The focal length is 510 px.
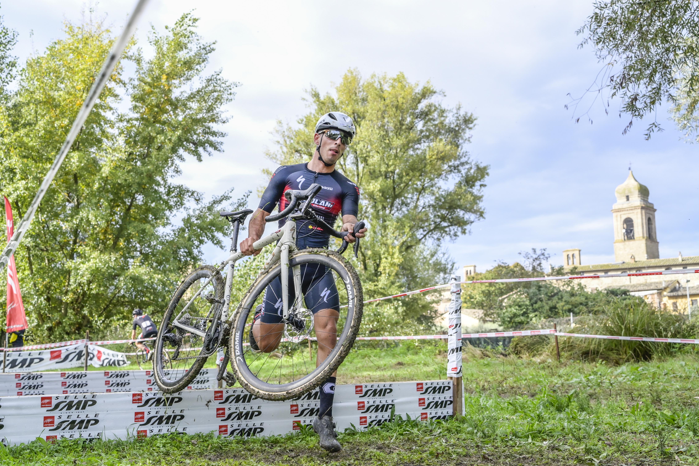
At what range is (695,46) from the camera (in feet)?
27.4

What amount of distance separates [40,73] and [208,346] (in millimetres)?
23371

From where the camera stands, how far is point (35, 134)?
20.5 metres

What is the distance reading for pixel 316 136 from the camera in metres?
3.96

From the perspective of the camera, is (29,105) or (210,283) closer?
(210,283)

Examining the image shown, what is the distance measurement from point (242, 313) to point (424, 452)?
1.53 m

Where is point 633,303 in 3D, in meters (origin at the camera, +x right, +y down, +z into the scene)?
(5.82, 1.44, 10.41)

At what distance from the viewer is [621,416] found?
175 inches

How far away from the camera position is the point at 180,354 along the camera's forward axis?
4051 millimetres

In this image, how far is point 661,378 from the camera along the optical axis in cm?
694

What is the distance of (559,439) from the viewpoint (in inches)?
147

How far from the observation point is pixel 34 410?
3590mm

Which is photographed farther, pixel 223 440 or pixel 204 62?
pixel 204 62

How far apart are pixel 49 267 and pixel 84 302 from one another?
1984 millimetres

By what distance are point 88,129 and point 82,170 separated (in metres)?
1.73

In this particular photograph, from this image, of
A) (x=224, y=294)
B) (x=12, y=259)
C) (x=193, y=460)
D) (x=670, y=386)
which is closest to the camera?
(x=193, y=460)

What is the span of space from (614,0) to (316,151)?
6813 millimetres

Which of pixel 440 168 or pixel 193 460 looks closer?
pixel 193 460

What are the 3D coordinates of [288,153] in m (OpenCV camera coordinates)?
(-3.61, -4.65, 29.88)

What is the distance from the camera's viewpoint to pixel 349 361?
14.0m

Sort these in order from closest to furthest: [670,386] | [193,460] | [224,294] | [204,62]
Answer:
1. [193,460]
2. [224,294]
3. [670,386]
4. [204,62]

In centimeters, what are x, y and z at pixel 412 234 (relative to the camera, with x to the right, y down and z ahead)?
(356, 7, 2875)

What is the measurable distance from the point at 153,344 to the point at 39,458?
552 inches
